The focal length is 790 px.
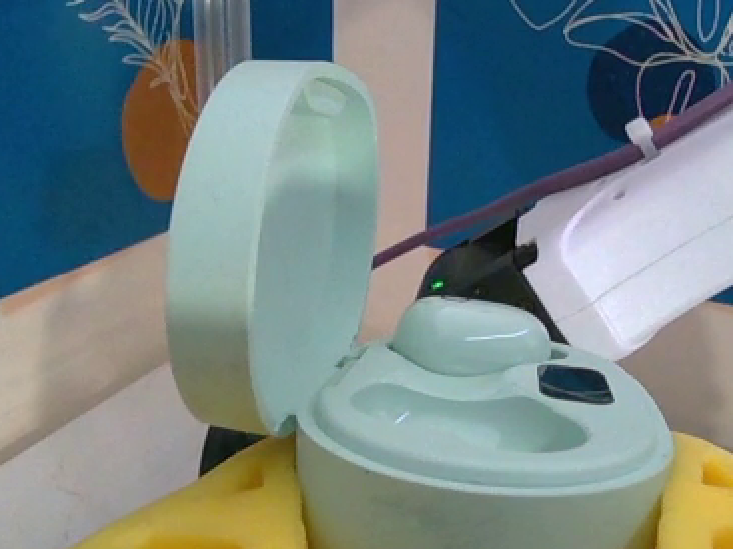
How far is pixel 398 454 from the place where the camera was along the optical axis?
77 millimetres

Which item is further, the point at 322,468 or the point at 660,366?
the point at 660,366

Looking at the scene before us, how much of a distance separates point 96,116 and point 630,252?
0.587 metres

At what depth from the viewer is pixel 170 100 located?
804 mm

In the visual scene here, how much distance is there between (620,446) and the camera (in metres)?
0.078

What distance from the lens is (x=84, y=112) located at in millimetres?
715

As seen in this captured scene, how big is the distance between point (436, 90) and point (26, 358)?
1.413ft

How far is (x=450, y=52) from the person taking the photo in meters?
0.722

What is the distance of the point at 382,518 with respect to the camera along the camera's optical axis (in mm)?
78

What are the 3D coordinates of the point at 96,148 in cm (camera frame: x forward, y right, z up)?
(73.7, -24.1, 11.5)

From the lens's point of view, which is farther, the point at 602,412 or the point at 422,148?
the point at 422,148

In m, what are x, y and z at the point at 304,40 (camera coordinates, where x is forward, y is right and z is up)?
(0.795, -0.063, 0.238)

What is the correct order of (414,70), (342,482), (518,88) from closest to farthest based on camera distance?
(342,482) < (518,88) < (414,70)

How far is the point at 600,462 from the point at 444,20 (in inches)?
27.19

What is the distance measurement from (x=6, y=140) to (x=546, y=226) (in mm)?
520

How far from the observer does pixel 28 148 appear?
26.60 inches

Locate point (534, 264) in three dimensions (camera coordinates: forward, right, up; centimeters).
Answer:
(27.0, 5.8, 0.3)

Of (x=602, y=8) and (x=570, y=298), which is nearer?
(x=570, y=298)

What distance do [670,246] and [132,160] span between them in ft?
2.039

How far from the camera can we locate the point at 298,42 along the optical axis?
0.799 m

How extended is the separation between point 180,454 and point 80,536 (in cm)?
10.7

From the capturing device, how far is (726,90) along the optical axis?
259 mm

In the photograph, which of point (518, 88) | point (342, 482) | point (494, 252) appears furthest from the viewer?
point (518, 88)
